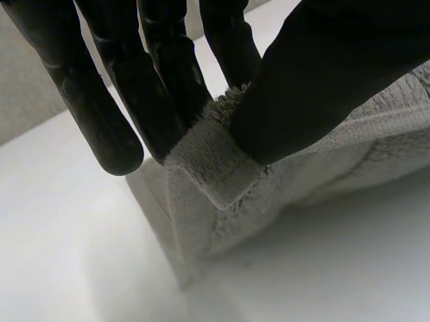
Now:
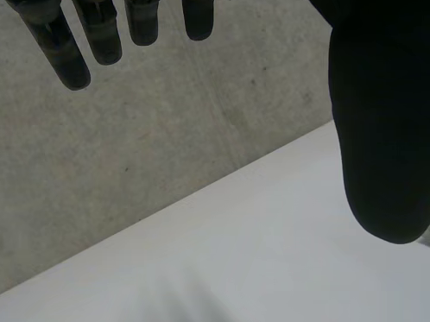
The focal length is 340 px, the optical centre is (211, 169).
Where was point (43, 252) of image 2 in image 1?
[16, 120]
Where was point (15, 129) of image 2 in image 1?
out of view
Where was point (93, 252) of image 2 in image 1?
[62, 119]
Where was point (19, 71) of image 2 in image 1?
out of view
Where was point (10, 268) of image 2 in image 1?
out of view
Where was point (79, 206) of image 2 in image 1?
[43, 79]
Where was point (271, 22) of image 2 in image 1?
out of view
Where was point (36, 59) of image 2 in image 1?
out of view
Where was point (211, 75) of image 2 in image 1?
out of view
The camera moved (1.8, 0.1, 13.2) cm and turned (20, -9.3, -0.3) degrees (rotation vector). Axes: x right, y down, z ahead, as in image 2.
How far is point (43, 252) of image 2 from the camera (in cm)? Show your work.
In image 1: (16, 120)
Lens distortion: small
With the camera's turn undone = (16, 120) rotated by (-20, 9.3, 0.3) degrees = (82, 239)
Disparity in x = 82 - 43 = 39 px
Pixels from centre = 82 - 211 = -129 px
Depth = (focal length * move right - pixels from centre * move ahead) / disparity = (340 * 1.8 - (-129) * 13.2) / 39 = (612 - (-1702.8)) / 39 = 2314.8 / 39 = 59.4 cm
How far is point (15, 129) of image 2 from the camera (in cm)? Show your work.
In image 1: out of view, so can't triangulate
Depth: about 56.5 cm
